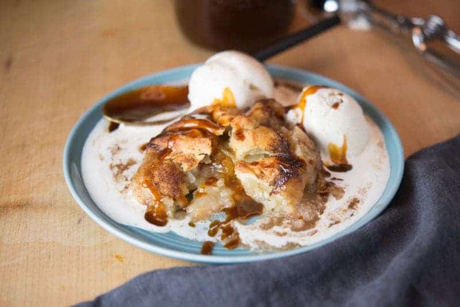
Q1. How long is the vanilla ice cream scoop at (229, 81) from one end to the other? Roughly is fine. Answer in a sentence.
A1. From one end to the other, the vanilla ice cream scoop at (229, 81) is roughly 0.05 m.

Q2. What distance separates the metal spoon at (176, 97) from the camera? Roughly is fine. Answer in a sentence.
A2. Looking through the camera, the metal spoon at (176, 97) is about 0.51 m away.

Q3. What size is the dessert on plate at (242, 161) along its longest edge? Roughly is fine. Answer in a sentence.
A3. At full length, the dessert on plate at (242, 161) measures close to 0.17 m.

